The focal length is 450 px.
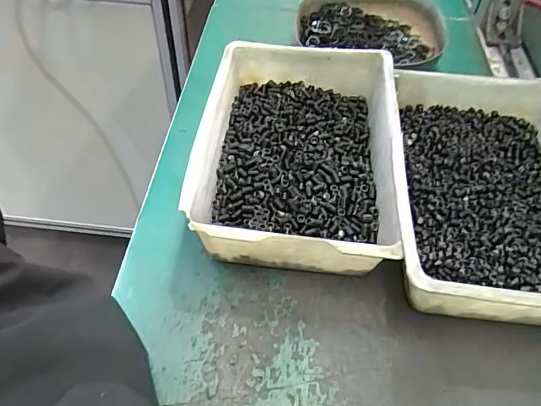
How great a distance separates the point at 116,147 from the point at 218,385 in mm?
627

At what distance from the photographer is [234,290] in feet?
0.981

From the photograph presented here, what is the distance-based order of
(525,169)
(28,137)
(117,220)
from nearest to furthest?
(525,169) → (28,137) → (117,220)

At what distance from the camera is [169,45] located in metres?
0.674

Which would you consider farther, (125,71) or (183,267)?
(125,71)

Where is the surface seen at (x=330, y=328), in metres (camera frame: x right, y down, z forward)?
(0.038, 0.078, 0.283)

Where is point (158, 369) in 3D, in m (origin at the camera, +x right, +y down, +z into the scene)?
(-0.066, 0.098, 0.267)

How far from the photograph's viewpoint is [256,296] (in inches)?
11.67

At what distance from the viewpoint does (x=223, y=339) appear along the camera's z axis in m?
0.278

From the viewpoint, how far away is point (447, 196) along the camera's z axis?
31.9 cm

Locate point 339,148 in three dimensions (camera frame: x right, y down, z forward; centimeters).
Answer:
(5.6, -4.4, 36.6)

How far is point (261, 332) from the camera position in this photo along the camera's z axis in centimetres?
28.1

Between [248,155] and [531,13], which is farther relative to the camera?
[531,13]

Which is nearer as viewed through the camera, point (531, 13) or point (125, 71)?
point (531, 13)

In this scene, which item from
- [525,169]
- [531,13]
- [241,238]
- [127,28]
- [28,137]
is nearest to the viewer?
[241,238]

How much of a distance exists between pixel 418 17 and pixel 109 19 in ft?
1.401

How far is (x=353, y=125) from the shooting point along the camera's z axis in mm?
382

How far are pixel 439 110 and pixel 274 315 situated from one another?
0.217 m

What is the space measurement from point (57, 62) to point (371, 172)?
58.3 cm

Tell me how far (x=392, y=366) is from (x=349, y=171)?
14.2cm

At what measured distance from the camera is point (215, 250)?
0.973 feet

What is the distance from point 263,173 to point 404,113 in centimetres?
13.7

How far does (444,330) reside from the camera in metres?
0.280
